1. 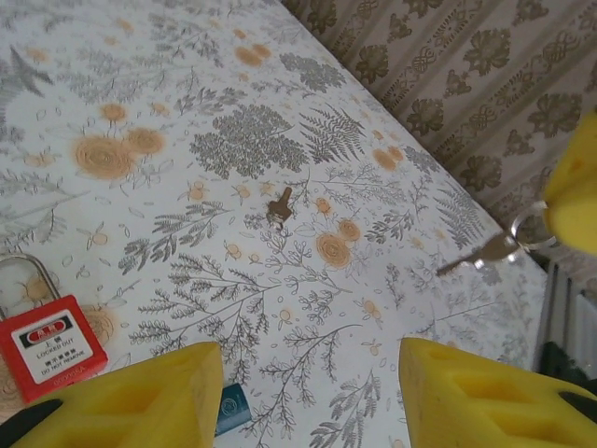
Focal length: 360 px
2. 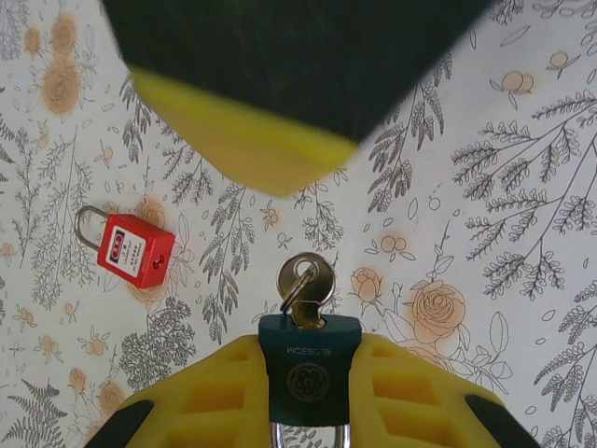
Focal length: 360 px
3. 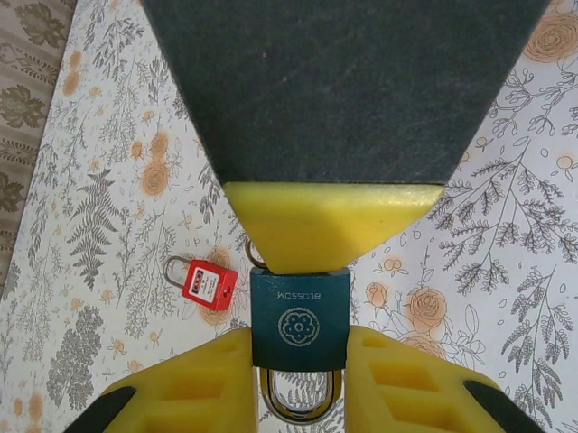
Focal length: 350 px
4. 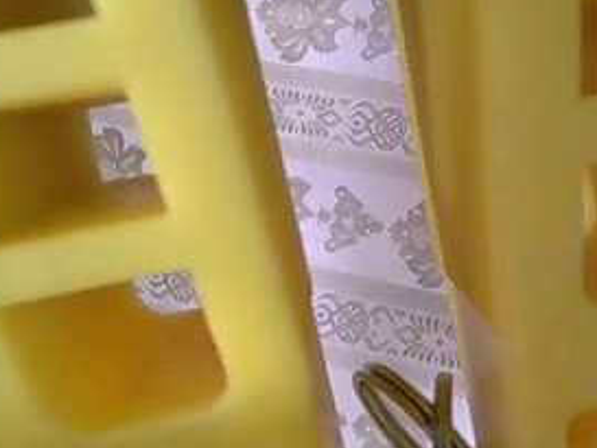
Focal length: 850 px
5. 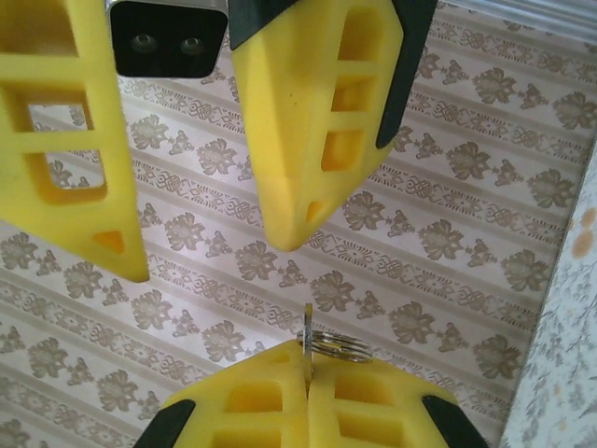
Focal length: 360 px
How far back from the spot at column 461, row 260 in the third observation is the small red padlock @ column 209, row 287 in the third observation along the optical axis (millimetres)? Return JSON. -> {"value_mm": 72}
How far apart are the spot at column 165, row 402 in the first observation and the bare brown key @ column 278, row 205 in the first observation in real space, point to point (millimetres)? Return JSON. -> {"value_mm": 299}
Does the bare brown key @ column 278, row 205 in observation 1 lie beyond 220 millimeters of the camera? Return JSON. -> {"value": true}
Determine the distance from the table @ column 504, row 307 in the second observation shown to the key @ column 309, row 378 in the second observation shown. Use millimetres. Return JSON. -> {"value_mm": 138}
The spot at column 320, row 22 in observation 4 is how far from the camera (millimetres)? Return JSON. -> {"value_mm": 622}
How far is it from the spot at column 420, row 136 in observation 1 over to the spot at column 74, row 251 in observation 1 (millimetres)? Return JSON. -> {"value_mm": 595}
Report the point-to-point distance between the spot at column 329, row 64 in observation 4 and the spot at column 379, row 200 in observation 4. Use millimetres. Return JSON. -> {"value_mm": 106}
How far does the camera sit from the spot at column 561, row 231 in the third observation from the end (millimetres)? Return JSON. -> {"value_mm": 236}
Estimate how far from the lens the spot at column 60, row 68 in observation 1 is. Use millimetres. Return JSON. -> {"value_mm": 322}
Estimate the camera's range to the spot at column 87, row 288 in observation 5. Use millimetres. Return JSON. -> {"value_mm": 615}
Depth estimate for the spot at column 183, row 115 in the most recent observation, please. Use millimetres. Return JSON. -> {"value_mm": 646}
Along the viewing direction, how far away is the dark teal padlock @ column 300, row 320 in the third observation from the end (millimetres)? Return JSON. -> {"value_mm": 82}
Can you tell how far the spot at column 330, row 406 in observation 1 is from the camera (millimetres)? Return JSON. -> {"value_mm": 269}
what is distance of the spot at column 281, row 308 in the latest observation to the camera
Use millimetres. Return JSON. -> {"value_mm": 592}
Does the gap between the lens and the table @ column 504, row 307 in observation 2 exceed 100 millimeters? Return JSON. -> {"value": true}
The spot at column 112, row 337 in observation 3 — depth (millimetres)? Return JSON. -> {"value_mm": 406}
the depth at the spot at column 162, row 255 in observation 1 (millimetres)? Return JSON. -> {"value_mm": 270}
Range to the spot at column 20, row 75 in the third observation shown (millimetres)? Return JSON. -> {"value_mm": 549}
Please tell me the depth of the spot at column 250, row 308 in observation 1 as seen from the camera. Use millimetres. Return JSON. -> {"value_mm": 282}
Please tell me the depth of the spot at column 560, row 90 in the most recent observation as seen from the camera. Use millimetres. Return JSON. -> {"value_mm": 605}
